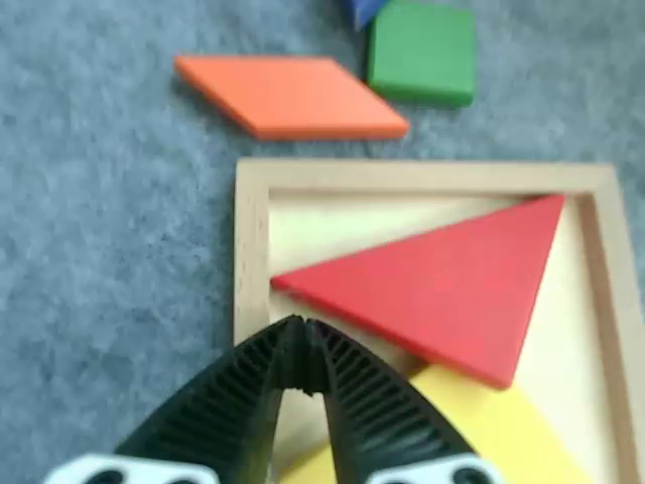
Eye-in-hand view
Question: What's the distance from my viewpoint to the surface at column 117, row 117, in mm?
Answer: 145mm.

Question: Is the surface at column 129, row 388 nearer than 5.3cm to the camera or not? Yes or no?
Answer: No.

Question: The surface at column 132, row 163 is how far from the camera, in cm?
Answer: 14.2cm.

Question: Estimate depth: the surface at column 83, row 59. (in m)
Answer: 0.148m.

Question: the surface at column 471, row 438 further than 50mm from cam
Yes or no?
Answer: Yes.

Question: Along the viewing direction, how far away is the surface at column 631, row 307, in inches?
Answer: 5.6in.

